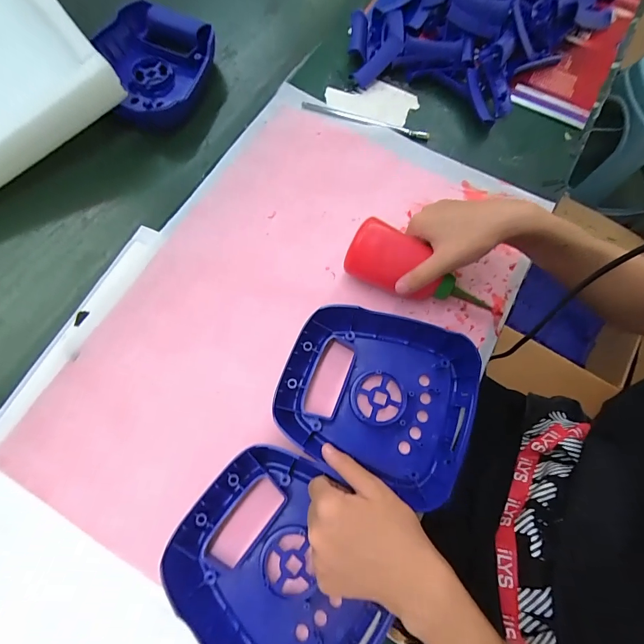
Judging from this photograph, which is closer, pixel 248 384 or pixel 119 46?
pixel 248 384

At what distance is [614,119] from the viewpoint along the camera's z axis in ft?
3.403

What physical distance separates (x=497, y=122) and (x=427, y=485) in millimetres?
488

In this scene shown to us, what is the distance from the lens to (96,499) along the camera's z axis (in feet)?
1.072

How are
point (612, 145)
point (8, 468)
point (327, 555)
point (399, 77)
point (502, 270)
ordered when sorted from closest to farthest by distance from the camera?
1. point (327, 555)
2. point (8, 468)
3. point (502, 270)
4. point (399, 77)
5. point (612, 145)

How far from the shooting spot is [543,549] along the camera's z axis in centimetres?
36.2

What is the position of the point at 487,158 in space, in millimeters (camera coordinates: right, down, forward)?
(226, -224, 489)

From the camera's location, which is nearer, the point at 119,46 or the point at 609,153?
the point at 119,46

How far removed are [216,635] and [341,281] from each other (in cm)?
33.8

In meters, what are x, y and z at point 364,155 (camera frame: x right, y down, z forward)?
(0.055, -0.215, 0.463)

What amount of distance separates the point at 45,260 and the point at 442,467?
495mm

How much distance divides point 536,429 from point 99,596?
0.525 m

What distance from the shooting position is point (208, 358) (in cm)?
39.6

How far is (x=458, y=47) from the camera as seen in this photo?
519 mm

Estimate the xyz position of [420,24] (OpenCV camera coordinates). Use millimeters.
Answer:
(146, -442, 533)

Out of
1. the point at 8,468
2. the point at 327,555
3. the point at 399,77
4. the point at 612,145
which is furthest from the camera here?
the point at 612,145

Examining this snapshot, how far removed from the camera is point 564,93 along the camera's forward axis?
1.731 ft

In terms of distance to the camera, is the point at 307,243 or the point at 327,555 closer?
the point at 327,555

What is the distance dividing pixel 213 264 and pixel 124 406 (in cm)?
17.6

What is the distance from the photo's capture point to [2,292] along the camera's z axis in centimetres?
40.8

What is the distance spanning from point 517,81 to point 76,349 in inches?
26.99

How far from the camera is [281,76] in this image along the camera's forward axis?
2.887 ft

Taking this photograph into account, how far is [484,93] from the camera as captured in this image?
516 millimetres
